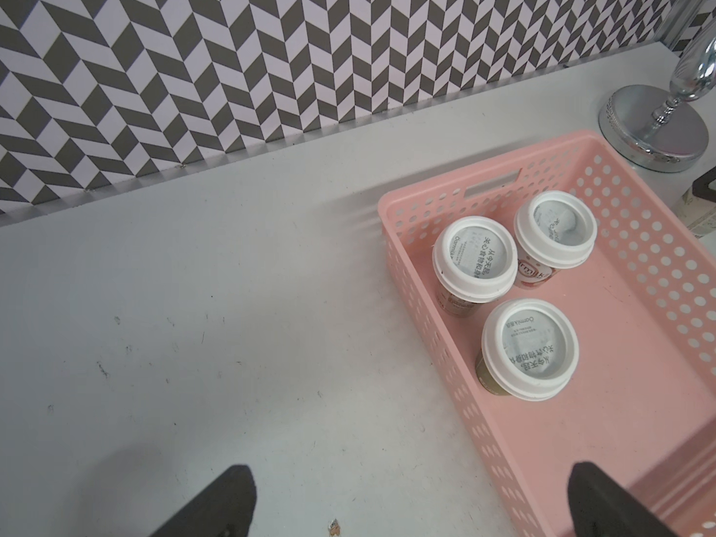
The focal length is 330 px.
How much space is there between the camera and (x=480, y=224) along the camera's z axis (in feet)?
0.920

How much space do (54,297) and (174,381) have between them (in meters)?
0.147

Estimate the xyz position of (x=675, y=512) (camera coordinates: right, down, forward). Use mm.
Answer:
(262, 189, 236)

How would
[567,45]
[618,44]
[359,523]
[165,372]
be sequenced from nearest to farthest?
[359,523]
[165,372]
[567,45]
[618,44]

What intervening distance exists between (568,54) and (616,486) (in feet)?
2.198

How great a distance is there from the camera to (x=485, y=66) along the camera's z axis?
1.604ft

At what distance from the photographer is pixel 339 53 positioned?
0.398 m

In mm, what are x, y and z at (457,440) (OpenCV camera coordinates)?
(86, 138, 269)

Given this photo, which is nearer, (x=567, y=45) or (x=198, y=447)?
(x=198, y=447)

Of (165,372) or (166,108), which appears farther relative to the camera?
(166,108)

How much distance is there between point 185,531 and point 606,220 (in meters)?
0.434

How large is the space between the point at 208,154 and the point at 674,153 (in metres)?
0.616

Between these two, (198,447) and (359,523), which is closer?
(359,523)

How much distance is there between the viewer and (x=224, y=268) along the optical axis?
1.155 ft

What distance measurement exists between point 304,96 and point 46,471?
41.1 cm

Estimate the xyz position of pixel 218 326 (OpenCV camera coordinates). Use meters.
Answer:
(-0.129, 0.053, 0.323)

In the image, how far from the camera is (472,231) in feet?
0.919

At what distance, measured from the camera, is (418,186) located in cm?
29.2

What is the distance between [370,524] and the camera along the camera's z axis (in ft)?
0.801

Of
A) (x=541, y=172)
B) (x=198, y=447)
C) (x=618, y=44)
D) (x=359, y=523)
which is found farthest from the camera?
(x=618, y=44)

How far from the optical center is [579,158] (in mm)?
354

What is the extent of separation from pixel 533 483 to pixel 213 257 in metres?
0.357

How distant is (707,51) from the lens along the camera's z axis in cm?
37.0
